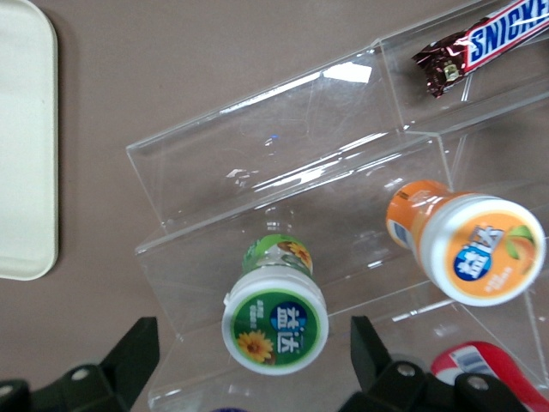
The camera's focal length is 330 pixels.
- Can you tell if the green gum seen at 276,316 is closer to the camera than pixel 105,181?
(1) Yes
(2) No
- 1
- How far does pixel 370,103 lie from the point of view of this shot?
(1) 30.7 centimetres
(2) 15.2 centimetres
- 1
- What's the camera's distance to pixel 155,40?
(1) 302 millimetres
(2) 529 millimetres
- 1
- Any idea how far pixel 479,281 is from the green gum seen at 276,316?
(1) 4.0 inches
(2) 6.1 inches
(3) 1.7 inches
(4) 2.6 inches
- 1
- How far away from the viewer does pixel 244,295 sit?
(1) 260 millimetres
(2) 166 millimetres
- 2
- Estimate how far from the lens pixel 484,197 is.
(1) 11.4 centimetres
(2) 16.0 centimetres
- 2
